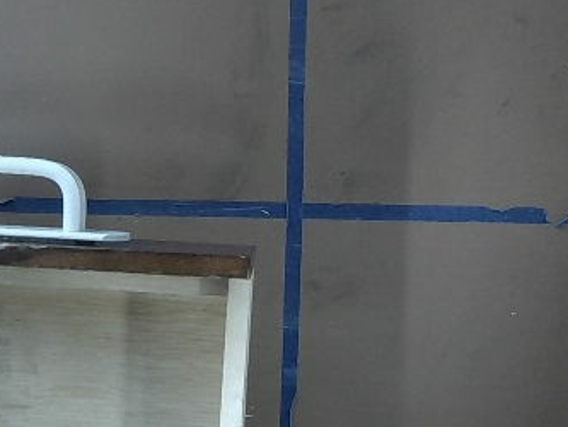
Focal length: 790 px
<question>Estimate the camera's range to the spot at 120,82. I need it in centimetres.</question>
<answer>About 48.1 cm.</answer>
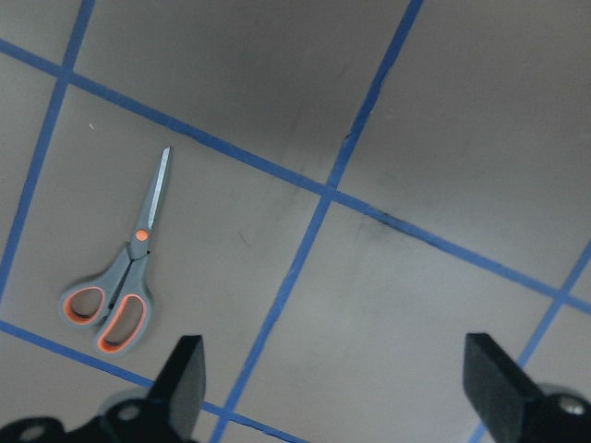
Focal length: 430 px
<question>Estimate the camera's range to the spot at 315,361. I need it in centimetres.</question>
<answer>About 38.9 cm.</answer>
